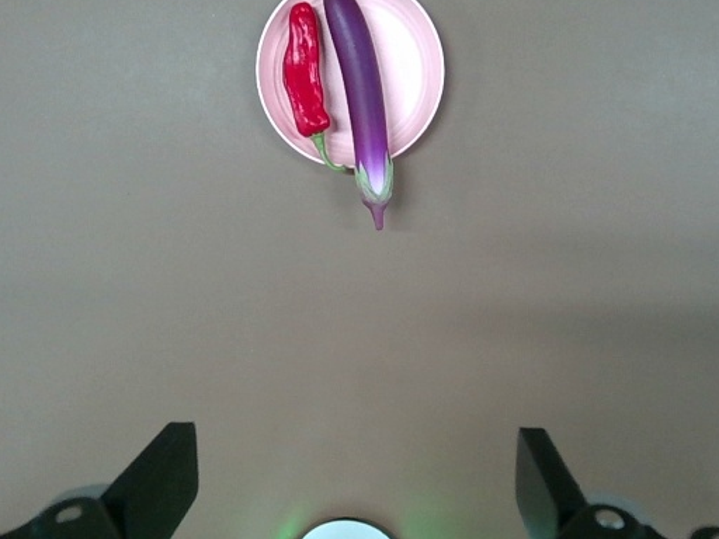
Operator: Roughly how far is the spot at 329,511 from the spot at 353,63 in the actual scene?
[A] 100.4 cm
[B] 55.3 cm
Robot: B
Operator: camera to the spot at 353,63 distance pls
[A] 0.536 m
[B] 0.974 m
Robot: A
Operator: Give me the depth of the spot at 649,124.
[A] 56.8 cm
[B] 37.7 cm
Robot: A
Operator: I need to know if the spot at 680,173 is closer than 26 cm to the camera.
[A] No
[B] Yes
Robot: A
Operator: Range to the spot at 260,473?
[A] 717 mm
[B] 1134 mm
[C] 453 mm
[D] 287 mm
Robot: A
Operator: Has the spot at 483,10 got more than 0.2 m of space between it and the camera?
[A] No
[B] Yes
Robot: B
